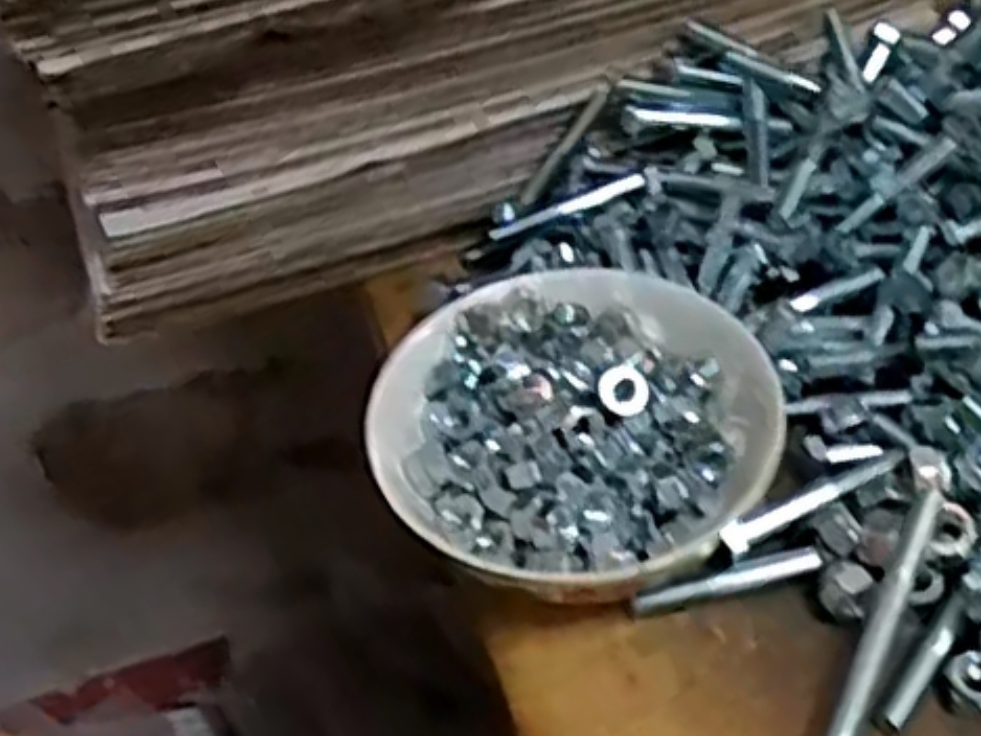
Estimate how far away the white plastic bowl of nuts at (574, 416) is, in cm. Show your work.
Edges: (362, 431), (788, 431)
Real size: about 14.6 cm
Size in pixels = 788 - 362 = 426 px
Focal length: about 1270 px
Depth = focal length * real size / size in pixels = 1270 * 14.6 / 426 = 43.5 cm
